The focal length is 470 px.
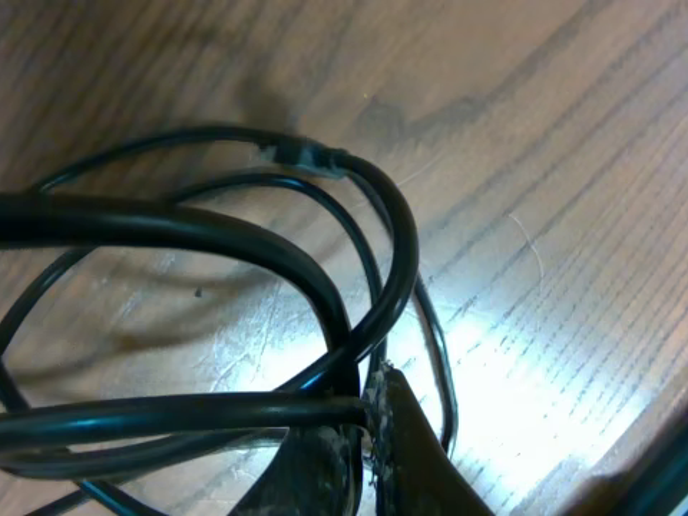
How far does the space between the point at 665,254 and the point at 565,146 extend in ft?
0.219

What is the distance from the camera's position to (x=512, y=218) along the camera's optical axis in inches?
6.87

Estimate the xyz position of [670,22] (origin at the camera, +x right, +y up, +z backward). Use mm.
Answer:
(120, 87, -168)

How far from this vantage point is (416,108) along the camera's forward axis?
0.524 ft

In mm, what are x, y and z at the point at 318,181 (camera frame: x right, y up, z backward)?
(-8, 26, -159)

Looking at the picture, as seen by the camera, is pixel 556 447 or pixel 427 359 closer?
pixel 427 359

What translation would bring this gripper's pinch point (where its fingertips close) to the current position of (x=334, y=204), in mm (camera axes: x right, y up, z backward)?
(-4, 53, -67)

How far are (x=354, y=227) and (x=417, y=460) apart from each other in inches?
4.30

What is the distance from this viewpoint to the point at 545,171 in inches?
6.79

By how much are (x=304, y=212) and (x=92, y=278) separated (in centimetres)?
7.4

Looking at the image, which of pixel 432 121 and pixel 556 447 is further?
pixel 556 447

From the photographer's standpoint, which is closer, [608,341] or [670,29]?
[670,29]

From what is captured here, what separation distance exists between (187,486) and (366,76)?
16.3 centimetres

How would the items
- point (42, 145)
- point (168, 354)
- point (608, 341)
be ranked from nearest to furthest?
point (42, 145), point (168, 354), point (608, 341)

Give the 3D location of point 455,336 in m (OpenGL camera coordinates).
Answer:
(0.043, -0.030, -0.181)

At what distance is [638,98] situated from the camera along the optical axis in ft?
0.566

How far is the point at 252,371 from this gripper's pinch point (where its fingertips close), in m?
0.083

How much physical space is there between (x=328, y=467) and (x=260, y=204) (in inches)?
4.25

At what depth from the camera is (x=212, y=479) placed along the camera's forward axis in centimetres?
17.7

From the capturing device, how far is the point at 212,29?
144 millimetres

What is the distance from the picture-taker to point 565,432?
0.200 metres

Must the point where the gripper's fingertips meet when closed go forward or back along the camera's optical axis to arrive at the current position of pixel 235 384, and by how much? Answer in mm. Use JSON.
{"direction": "forward", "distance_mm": 76}

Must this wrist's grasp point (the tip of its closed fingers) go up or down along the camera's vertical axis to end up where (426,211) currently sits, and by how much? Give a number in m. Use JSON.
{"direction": "up", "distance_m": 0.051}

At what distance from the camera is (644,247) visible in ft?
0.613

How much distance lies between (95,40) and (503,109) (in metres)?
0.135

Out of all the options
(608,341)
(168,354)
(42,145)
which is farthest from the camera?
(608,341)

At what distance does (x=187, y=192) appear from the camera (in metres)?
0.153
